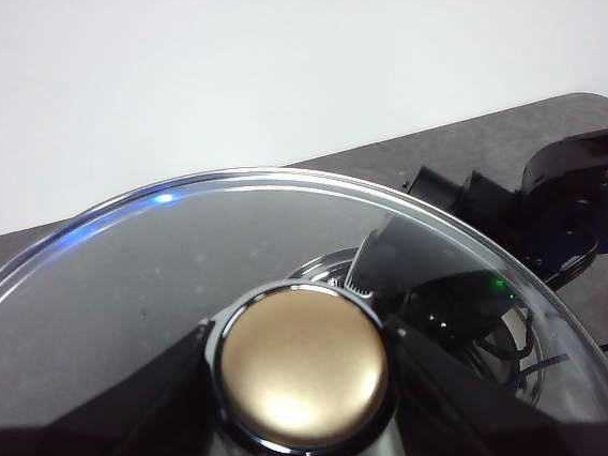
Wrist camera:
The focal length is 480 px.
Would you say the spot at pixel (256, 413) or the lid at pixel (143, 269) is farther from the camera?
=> The lid at pixel (143, 269), it's more distant.
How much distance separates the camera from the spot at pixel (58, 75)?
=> I'd estimate 69.2 cm.
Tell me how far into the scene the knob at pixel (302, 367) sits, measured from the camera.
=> The camera is 10.1 cm from the knob at pixel (302, 367).
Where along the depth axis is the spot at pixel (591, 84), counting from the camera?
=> Close to 109.3 cm.
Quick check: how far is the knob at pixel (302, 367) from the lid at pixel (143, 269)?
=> Close to 11.1 cm.
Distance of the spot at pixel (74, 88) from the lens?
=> The spot at pixel (74, 88) sits about 71.0 cm away.
